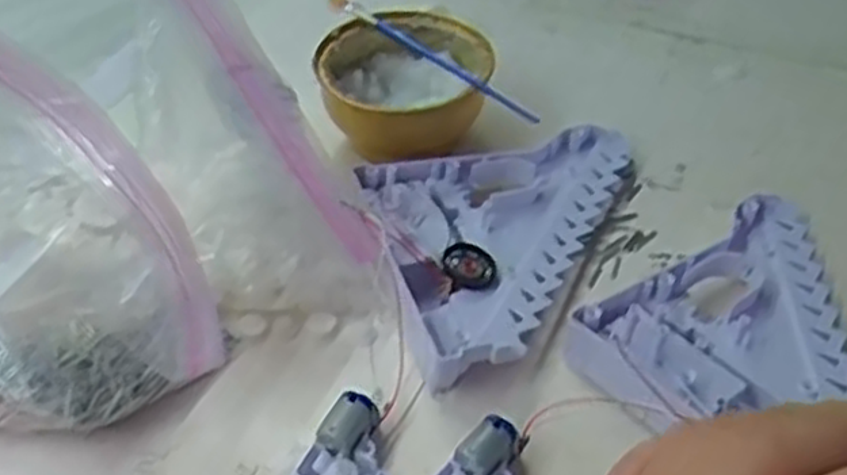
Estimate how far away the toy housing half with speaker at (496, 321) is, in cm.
48.4
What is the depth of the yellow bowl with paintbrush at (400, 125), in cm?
56.4
